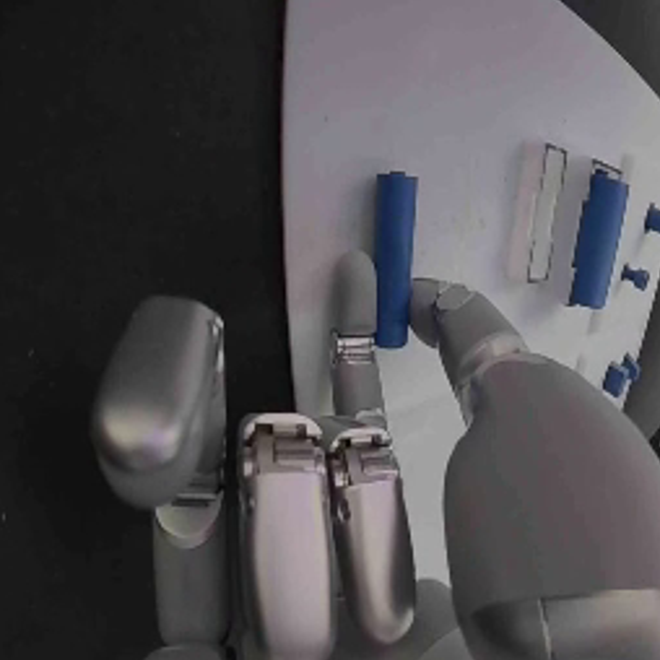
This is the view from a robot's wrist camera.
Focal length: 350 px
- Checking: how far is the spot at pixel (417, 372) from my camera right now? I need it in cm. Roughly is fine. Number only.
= 16
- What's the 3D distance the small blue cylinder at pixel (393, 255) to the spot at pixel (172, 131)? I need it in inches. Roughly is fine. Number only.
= 3
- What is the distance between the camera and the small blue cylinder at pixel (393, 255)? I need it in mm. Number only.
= 118
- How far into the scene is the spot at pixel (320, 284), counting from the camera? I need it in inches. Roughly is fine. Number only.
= 5
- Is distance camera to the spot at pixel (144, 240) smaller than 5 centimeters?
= No
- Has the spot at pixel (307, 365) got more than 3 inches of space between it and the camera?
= Yes
